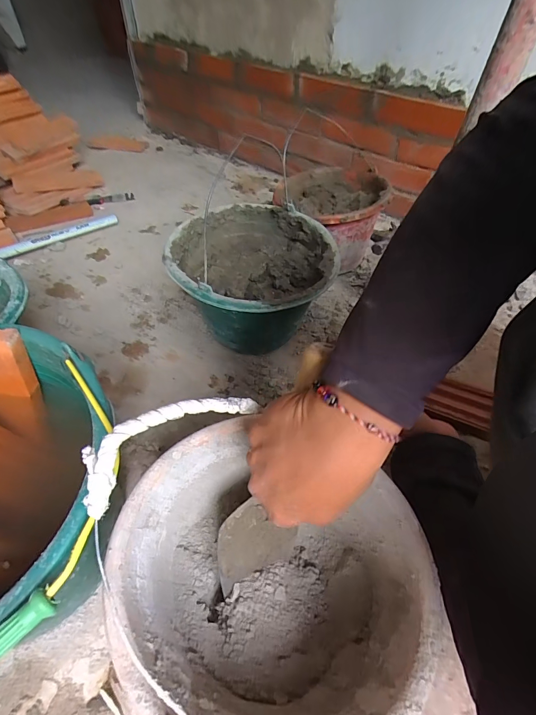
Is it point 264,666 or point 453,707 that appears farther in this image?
point 453,707

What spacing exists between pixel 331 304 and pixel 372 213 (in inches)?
7.47

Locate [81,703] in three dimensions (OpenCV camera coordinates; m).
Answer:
(-0.181, 0.336, 0.341)

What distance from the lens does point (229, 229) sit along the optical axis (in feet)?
2.15

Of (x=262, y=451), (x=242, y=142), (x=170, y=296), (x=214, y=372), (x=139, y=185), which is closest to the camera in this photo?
(x=262, y=451)

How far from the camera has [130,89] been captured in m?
1.52

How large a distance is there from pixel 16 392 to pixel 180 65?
134.6 centimetres

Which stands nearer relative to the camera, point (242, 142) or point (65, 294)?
point (65, 294)

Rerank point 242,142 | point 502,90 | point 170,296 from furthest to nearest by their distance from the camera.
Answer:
point 242,142 → point 170,296 → point 502,90

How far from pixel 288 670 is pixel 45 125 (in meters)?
1.43

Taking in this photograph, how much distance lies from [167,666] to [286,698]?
0.10 metres

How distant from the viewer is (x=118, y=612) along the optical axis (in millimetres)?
252

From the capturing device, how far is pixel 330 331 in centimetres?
68.1

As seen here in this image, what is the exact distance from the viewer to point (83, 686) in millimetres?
350

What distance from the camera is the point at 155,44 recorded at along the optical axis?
47.14 inches

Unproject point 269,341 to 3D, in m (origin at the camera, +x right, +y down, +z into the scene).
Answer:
(0.003, -0.027, 0.602)

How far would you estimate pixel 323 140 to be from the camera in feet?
3.29

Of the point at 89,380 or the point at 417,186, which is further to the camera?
the point at 417,186

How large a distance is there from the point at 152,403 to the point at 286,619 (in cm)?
36.6

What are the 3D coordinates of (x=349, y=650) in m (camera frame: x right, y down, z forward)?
(0.070, 0.252, 0.301)

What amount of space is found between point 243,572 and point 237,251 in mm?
502

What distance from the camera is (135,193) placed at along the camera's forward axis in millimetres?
1074

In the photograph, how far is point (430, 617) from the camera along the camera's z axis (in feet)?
0.83
